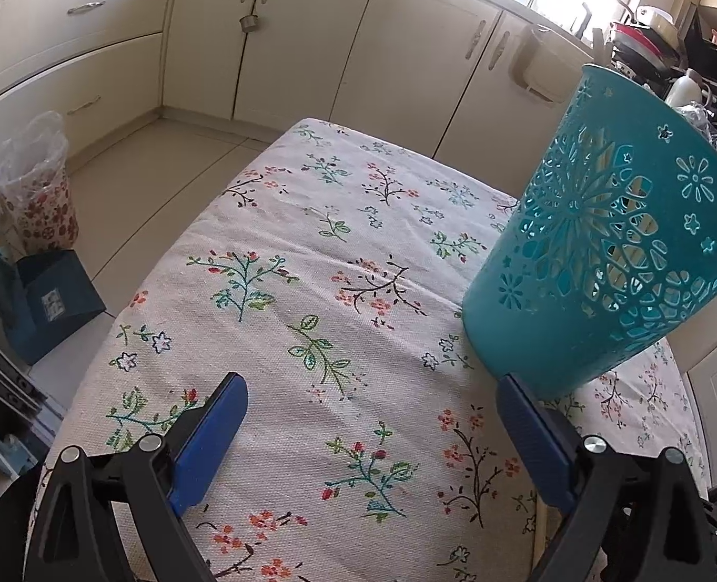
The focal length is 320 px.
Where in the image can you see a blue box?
(57, 307)

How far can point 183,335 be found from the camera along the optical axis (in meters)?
0.127

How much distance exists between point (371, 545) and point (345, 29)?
108.4cm

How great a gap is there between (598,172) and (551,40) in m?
0.832

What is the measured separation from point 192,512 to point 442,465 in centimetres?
10.5

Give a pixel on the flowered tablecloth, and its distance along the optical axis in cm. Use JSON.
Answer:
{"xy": [319, 271], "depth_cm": 17.7}

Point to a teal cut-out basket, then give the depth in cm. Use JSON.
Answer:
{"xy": [614, 238], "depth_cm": 9.1}

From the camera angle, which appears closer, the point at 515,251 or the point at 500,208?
the point at 515,251

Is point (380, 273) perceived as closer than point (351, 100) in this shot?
Yes

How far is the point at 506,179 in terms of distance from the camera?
97.1 cm

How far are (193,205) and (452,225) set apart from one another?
0.779 metres

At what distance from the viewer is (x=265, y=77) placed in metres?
0.882

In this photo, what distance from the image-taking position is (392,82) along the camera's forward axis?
0.836 metres

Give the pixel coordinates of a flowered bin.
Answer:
(40, 197)

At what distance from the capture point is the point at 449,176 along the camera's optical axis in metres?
0.308

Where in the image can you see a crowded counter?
(698,54)

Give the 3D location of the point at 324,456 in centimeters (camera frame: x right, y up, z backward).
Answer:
(-1.4, -6.5, -11.5)

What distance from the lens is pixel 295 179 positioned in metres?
0.224

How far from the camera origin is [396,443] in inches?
5.02

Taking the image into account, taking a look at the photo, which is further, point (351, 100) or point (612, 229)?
point (351, 100)

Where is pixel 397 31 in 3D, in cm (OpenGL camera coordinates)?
(10.7, 75.2, -71.3)

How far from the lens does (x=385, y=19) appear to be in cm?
68.9
